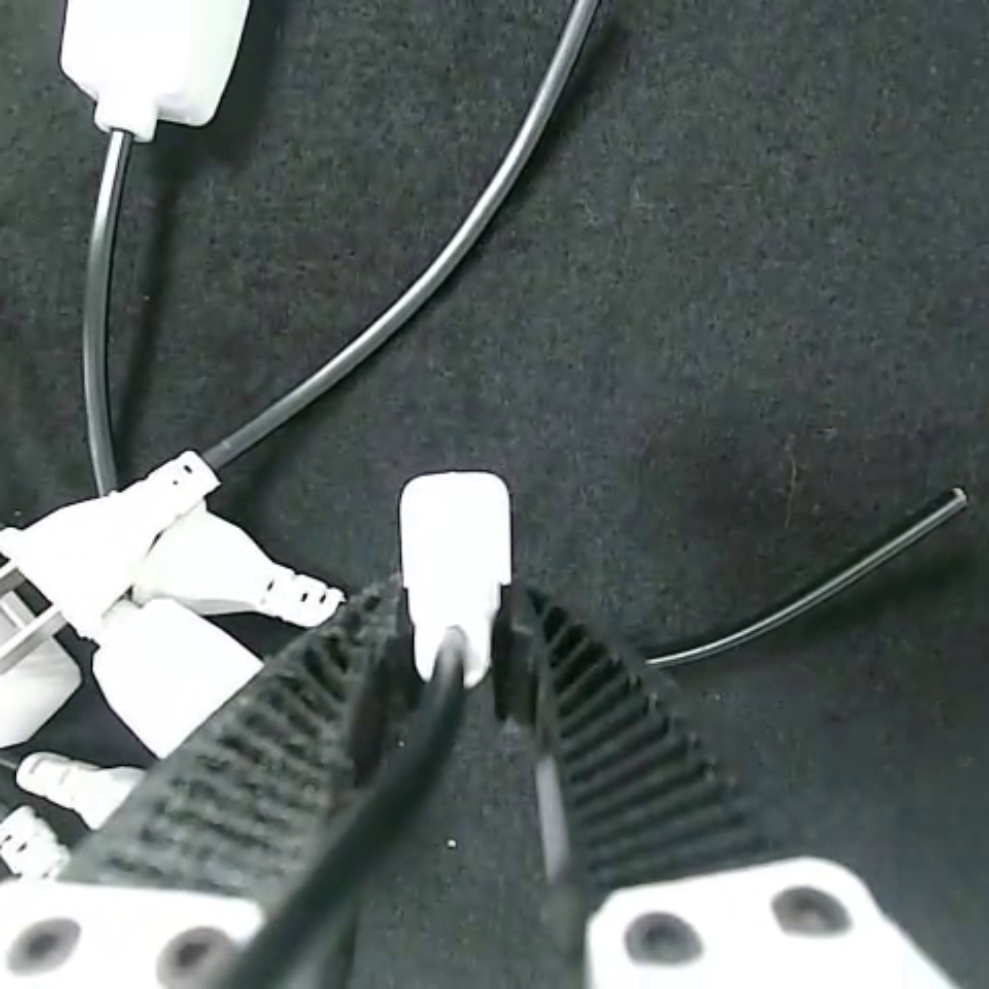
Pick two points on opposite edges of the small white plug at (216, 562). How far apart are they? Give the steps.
Actual span ≈ 3.2 cm
Endpoints: (151, 551), (316, 580)
Apparent span = √((316 − 151)² + (580 − 551)²) = 168 px
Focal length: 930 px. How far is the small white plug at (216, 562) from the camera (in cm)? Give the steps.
Distance = focal length × actual span ÷ apparent span = 930 × 3.2 ÷ 168 = 17.7 cm
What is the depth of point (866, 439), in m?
0.182
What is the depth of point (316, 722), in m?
0.101
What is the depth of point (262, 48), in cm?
20.4
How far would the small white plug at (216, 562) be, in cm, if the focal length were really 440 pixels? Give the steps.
Distance = focal length × actual span ÷ apparent span = 440 × 3.2 ÷ 168 = 8.4 cm
